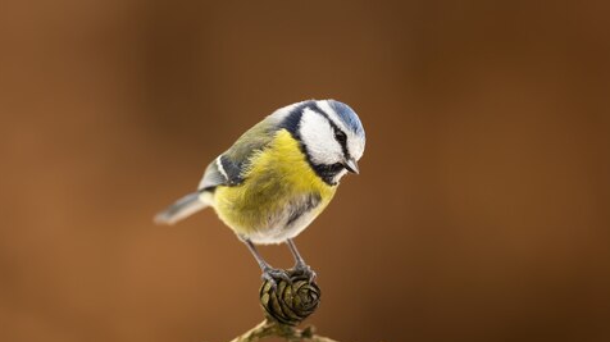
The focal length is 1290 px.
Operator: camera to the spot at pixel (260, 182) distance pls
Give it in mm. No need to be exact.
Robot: 587 mm.
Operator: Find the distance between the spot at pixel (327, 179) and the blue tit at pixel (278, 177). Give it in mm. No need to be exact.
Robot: Looks like 35 mm.
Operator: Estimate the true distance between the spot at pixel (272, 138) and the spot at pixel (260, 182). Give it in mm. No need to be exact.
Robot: I'd say 24 mm.
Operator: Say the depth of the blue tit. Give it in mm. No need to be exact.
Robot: Estimated at 585 mm.
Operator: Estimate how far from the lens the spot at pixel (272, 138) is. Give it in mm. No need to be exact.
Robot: Around 597 mm.
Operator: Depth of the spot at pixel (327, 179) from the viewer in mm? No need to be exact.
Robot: Somewhere near 558 mm.
